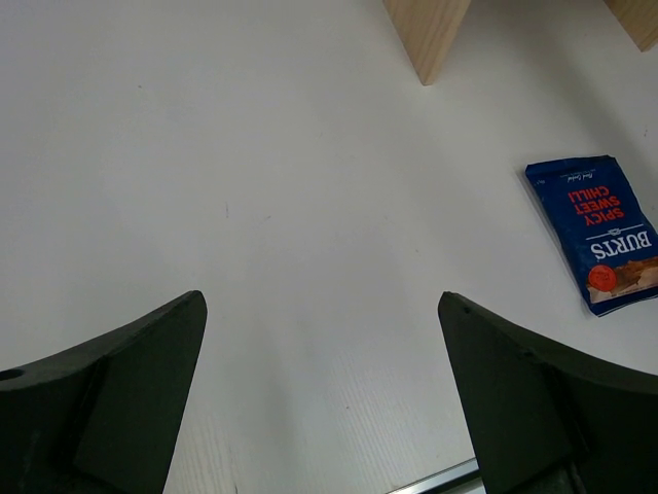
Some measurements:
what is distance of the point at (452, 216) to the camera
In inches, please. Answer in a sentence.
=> The camera is separated from the point at (452, 216) by 19 in.
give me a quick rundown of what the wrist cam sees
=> Two dark gripper fingers are open over a mostly empty pale surface. A blue Burts packet lies on the right, with light wood pieces at the top right. A bit of metallic edging shows at the bottom.
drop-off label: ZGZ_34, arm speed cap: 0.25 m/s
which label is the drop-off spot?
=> ZGZ_34
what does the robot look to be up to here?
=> Probably reaching to pick something up
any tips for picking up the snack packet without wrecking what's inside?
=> Grip it gently, ideally by a sealed edge, so the contents don't get crushed.
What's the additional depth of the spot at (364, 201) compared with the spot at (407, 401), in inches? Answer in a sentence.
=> Subtracting the depth of the spot at (407, 401) from that of the spot at (364, 201) gives 3 in.
